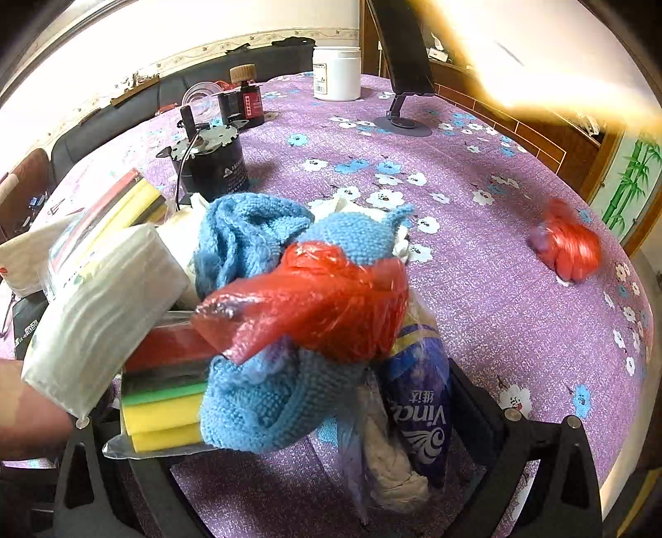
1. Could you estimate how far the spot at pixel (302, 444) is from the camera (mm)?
around 92 millimeters
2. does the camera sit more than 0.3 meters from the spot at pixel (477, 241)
nope
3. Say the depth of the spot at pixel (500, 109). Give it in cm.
around 59 centimeters
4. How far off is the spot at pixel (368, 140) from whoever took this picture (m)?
around 0.24 meters
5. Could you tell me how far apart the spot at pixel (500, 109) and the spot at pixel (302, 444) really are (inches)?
around 42 inches
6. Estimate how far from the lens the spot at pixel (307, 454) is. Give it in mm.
around 90 millimeters
